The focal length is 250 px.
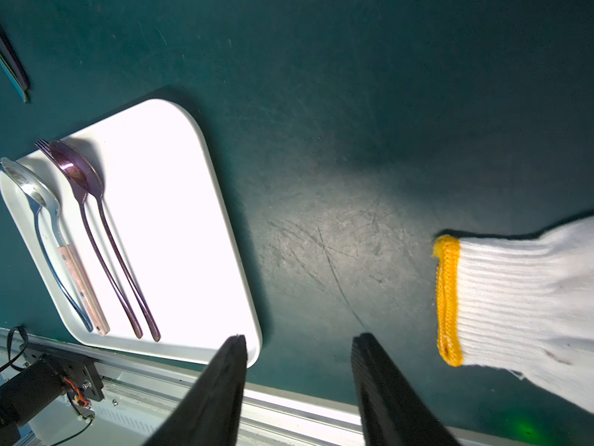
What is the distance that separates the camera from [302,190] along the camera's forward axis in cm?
17.0

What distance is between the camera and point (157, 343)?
28.2 cm

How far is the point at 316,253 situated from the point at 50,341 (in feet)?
1.539

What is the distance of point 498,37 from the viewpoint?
116mm

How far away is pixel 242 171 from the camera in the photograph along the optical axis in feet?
0.596

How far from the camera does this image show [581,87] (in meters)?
0.112

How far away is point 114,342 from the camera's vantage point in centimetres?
30.7

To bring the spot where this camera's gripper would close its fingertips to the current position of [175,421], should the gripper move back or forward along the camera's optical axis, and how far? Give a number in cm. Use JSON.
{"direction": "back", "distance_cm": 3.5}

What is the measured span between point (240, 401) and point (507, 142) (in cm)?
16.3

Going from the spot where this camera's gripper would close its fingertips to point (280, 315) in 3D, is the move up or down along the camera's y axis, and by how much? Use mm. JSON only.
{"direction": "down", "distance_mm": 23}

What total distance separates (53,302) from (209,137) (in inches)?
14.19

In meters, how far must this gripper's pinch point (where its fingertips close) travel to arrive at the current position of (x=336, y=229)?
0.091

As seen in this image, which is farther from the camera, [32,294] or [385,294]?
[32,294]

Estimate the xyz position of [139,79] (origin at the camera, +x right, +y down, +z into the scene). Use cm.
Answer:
(-12.1, -10.3, 18.8)

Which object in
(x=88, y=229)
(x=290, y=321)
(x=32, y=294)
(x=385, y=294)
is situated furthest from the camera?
(x=32, y=294)

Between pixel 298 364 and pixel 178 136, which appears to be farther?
pixel 298 364

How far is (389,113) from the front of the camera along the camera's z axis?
140 mm

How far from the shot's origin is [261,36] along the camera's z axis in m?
0.150

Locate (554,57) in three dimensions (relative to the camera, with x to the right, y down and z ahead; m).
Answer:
(0.114, -0.069, 0.112)

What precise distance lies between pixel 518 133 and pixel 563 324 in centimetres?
9.7

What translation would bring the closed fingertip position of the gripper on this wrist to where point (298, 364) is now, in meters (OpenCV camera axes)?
(-0.002, 0.066, 0.124)

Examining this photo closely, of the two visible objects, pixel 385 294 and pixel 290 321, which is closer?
pixel 385 294

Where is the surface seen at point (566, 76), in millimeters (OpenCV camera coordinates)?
(120, -61, 112)

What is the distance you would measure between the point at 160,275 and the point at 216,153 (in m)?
0.136

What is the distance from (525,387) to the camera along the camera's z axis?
0.160 m

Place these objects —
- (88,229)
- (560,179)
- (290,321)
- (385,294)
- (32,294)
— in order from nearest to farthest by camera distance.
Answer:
(560,179)
(385,294)
(290,321)
(88,229)
(32,294)

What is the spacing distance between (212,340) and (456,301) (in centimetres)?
21.3
